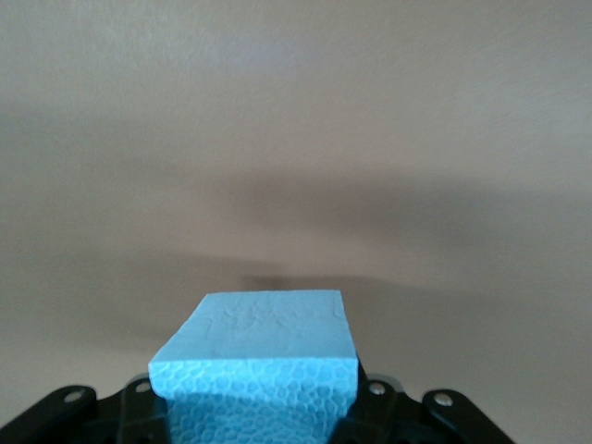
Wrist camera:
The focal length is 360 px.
Can you see a blue block?
Yes

Give me the depth of the spot at pixel (73,83).
About 17.3 centimetres

Less than 30 centimetres between the lens and the spot at pixel (64,29)?
Yes

